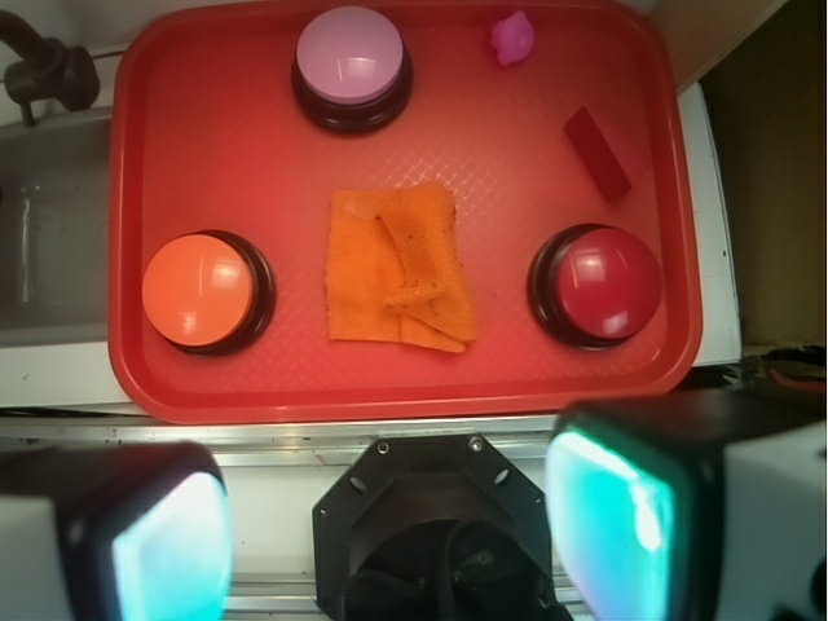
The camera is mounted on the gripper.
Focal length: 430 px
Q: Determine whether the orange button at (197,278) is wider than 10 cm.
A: No.
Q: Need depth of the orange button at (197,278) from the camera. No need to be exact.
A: ~0.26 m.
